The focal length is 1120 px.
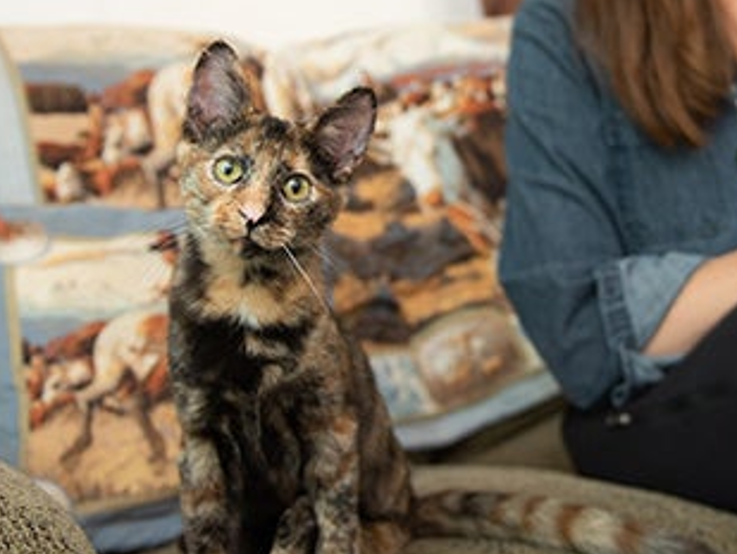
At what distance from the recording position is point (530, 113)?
1.17 meters

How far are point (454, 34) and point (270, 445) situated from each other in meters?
1.13

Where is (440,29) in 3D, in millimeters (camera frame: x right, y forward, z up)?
(112, 1736, 389)

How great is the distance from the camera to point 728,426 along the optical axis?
0.96 metres

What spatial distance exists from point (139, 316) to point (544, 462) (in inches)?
20.1

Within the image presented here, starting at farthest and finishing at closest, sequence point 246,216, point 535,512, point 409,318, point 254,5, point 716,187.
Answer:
point 254,5, point 409,318, point 716,187, point 535,512, point 246,216

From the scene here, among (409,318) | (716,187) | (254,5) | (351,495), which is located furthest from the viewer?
(254,5)

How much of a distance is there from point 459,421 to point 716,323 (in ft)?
1.64

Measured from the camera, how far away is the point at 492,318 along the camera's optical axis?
1.54 metres

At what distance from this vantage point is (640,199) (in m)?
1.20

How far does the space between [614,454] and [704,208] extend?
28 cm

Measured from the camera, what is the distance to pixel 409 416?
143 centimetres

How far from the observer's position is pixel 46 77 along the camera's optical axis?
1.39m

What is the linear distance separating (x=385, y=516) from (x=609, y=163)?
1.63 ft

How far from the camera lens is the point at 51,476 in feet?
3.77

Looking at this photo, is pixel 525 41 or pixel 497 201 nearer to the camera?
pixel 525 41

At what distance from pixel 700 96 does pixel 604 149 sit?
117 millimetres

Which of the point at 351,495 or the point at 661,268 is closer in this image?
the point at 351,495

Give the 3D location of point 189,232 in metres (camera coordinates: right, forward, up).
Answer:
(-0.11, 0.69, 0.03)

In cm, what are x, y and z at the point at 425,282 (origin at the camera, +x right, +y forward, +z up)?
(8, 151, -1)

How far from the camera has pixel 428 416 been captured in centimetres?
144

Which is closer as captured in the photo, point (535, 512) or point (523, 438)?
point (535, 512)

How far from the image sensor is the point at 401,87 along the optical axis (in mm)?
1637
